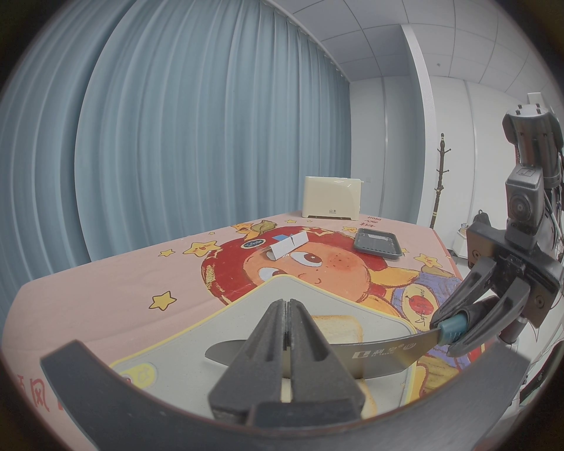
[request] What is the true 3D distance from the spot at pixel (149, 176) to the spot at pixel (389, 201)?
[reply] The actual distance between the spot at pixel (149, 176) and the spot at pixel (389, 201) is close to 3.113 m.
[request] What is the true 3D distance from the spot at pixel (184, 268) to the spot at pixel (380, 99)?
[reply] The actual distance between the spot at pixel (184, 268) and the spot at pixel (380, 99) is close to 3.405 m.
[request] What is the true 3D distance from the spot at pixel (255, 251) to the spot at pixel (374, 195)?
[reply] The actual distance between the spot at pixel (255, 251) and the spot at pixel (374, 195) is close to 2.864 m.
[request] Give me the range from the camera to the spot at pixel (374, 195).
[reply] In camera coordinates, the spot at pixel (374, 195) has a depth of 2.506 m.
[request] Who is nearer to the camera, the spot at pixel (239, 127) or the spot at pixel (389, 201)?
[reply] Of the spot at pixel (239, 127) and the spot at pixel (389, 201), the camera is closer to the spot at pixel (239, 127).
